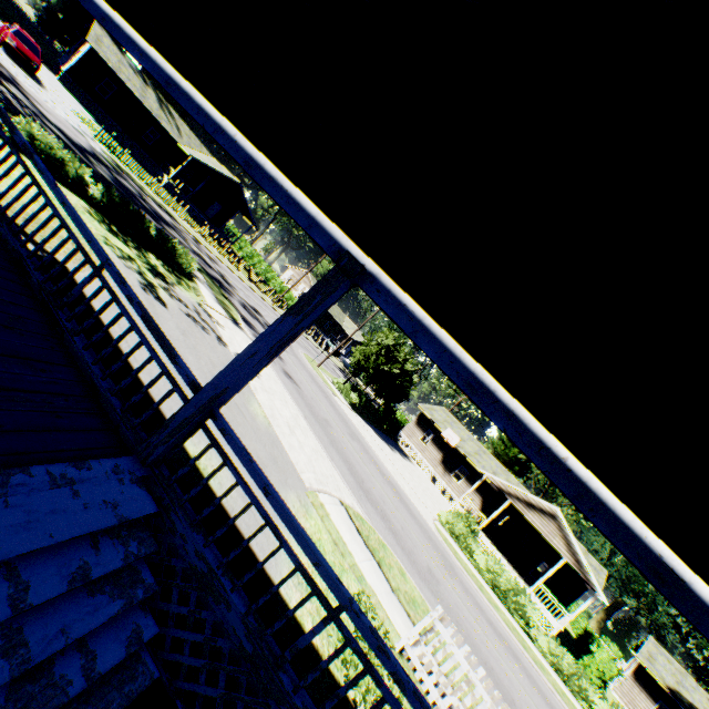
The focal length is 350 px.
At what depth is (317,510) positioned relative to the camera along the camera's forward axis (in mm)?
9281

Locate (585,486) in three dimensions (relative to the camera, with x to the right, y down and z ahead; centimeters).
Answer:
(205, 118, 315)

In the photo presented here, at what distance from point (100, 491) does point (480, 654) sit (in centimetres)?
1311

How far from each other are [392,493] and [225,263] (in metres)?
25.0

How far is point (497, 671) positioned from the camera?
11336mm

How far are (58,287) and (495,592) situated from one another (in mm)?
23958

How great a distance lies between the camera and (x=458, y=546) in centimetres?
2138

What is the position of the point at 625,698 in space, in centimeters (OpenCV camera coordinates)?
(2216, 2814, 2900)

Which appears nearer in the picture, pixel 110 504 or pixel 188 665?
pixel 110 504

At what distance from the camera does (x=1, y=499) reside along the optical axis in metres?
2.55

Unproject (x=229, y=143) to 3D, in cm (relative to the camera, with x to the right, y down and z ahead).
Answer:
(-166, -281, 472)

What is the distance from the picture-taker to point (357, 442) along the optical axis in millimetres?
20484

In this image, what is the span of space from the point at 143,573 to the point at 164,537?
1.28ft

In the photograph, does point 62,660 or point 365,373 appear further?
point 365,373

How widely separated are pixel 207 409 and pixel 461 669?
23.9 feet

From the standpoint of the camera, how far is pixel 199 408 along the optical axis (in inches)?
154

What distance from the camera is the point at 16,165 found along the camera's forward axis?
5.46 metres

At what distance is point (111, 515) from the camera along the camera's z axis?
3.15m

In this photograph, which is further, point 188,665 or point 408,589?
point 408,589

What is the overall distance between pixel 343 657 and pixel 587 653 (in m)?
31.1

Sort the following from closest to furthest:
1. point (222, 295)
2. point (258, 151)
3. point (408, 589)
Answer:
point (258, 151) < point (408, 589) < point (222, 295)

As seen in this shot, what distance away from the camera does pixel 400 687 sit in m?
3.09

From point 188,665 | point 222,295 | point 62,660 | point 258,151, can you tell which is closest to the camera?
point 62,660
